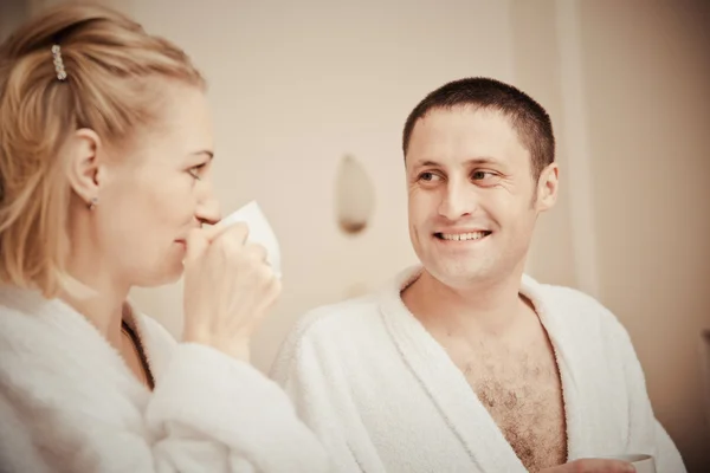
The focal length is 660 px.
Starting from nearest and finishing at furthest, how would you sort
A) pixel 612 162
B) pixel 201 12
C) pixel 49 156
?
pixel 49 156 < pixel 201 12 < pixel 612 162

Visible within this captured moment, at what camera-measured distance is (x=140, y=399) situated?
85 cm

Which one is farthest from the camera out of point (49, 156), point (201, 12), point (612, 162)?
point (612, 162)

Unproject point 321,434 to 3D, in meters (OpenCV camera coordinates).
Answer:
(-0.05, 0.29, 0.97)

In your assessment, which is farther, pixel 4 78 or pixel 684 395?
pixel 684 395

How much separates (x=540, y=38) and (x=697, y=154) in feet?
1.20

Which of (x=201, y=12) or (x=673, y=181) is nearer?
(x=201, y=12)

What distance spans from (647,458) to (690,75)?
2.26 ft

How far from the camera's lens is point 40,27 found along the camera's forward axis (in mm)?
823

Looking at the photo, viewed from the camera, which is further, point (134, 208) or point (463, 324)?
point (463, 324)

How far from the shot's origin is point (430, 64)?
111 cm

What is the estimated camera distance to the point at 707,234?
1202 mm

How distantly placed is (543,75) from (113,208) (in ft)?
2.46

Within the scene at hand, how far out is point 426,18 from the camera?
3.65 feet

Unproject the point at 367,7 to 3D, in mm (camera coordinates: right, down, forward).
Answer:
(20, -377, 1086)

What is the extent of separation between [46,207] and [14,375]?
8.1 inches

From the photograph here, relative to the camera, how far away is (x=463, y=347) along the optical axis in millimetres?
1079

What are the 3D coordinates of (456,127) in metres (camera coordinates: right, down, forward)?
(0.16, -0.17, 1.02)

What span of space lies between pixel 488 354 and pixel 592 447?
0.22m

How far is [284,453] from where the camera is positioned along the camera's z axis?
2.66 feet

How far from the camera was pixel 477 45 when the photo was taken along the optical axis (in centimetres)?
112

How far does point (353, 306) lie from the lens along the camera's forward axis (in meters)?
1.09

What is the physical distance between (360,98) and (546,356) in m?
0.53
